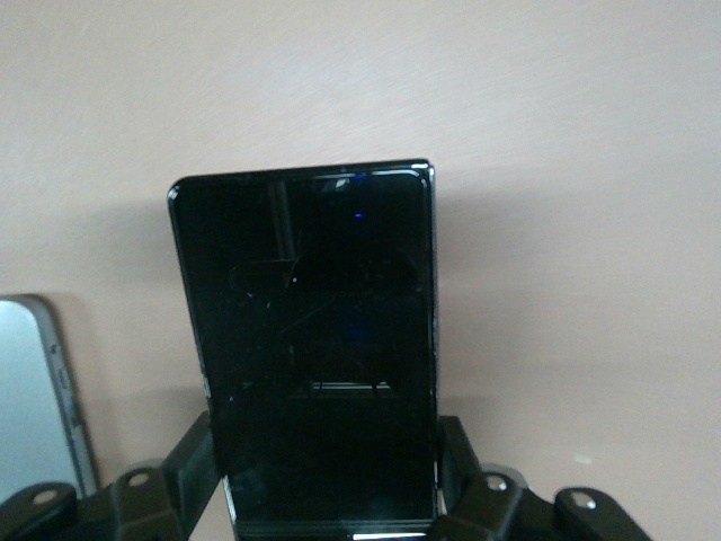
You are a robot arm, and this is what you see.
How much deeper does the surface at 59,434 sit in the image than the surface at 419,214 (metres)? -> 0.054 meters.
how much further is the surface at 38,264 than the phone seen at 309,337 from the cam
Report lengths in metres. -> 0.037 meters.
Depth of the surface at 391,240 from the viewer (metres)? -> 0.119 meters.
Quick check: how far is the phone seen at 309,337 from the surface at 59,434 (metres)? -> 0.122 meters.
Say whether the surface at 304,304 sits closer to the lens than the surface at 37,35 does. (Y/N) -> Y.
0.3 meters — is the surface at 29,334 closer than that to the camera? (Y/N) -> Y.
